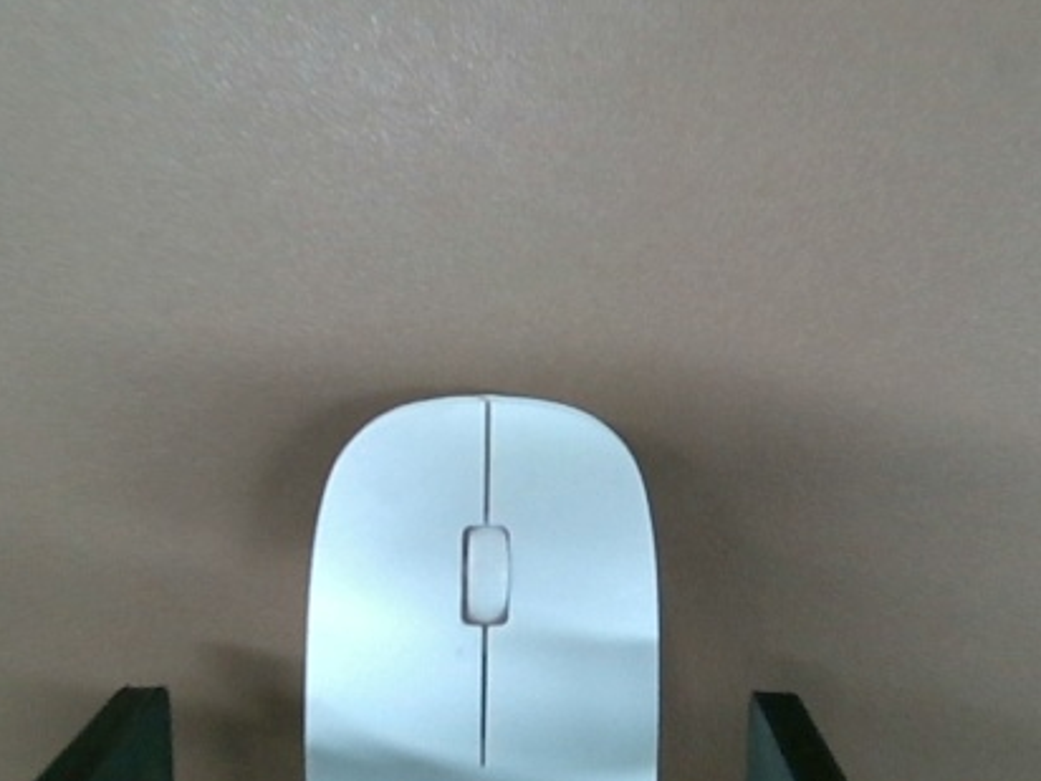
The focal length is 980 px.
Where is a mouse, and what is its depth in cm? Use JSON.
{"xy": [483, 630], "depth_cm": 16.2}
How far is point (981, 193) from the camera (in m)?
0.172
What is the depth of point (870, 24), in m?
0.168
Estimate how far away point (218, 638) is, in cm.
17.6
